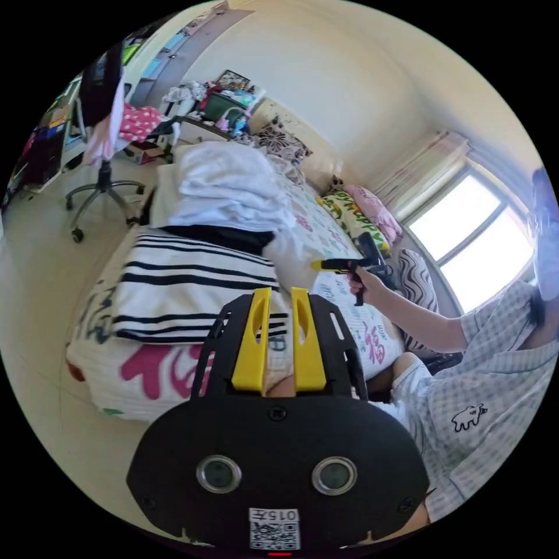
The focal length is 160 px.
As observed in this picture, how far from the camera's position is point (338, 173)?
1834 mm

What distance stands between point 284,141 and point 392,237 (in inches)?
59.48

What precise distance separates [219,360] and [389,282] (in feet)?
4.159

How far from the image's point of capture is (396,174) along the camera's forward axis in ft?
5.214

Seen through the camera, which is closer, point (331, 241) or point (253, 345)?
point (253, 345)

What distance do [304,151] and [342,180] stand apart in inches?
25.69

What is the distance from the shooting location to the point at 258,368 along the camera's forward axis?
0.219 ft

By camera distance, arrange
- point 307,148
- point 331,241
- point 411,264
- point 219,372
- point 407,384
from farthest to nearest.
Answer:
point 307,148 → point 411,264 → point 331,241 → point 407,384 → point 219,372

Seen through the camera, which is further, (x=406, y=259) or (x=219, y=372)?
(x=406, y=259)

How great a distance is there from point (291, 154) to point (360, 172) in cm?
116.0

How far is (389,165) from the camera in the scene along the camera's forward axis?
168.4cm

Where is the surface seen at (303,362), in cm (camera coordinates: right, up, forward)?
(1.0, -3.4, 6.9)

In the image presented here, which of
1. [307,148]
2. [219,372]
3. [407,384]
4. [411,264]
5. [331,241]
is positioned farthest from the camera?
[307,148]

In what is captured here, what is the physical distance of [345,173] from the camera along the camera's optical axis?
184.5cm

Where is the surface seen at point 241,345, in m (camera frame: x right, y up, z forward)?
(-0.021, -0.029, 0.077)

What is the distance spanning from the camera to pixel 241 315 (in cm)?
9.5

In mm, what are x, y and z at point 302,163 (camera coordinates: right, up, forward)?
(238, 1464, 1632)

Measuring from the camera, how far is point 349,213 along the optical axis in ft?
4.941

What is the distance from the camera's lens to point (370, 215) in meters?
1.438

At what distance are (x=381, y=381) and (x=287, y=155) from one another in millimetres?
2012

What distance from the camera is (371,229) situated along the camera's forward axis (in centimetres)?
140.4

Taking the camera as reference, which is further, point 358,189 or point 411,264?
point 358,189

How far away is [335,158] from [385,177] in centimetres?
77.2
